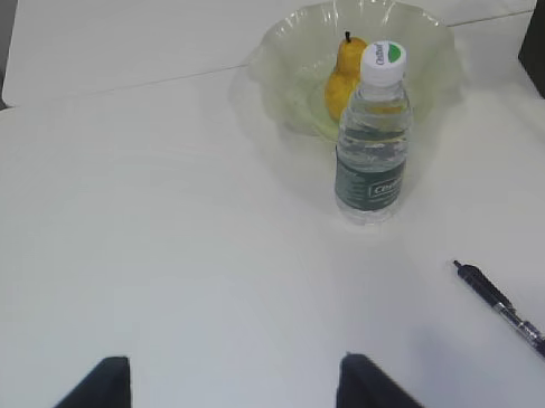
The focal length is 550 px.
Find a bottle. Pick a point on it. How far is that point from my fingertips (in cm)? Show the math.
Where the fingertips would meet: pixel (232, 394), depth ≈ 12.0 cm
Bottle: pixel (376, 120), depth ≈ 42.7 cm
Ahead = object depth − fingertip depth = 42.7 − 12.0 = 30.7 cm
Right of the fingertips ≈ 11.7 cm
Down from the fingertips ≈ -13.2 cm
Total distance = √(ahead² + right² + down²) = √(30.7² + 11.7² + (-13.2)²) = 35.4 cm
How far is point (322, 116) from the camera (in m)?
0.615
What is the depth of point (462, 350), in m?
0.453
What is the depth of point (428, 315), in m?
0.473
